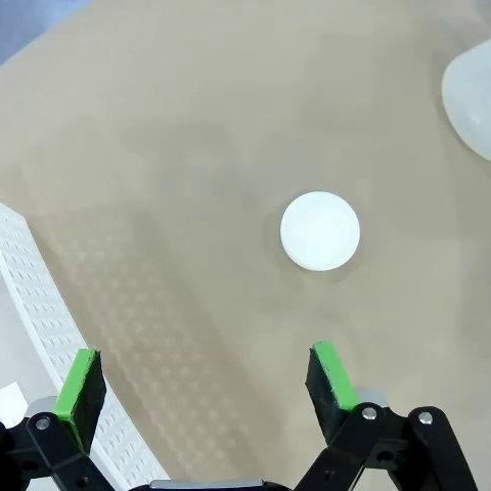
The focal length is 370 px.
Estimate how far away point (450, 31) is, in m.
0.257
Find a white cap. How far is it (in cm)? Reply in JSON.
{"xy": [321, 232], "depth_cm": 24.0}
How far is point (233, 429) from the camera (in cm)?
23.8
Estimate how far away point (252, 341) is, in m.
0.244
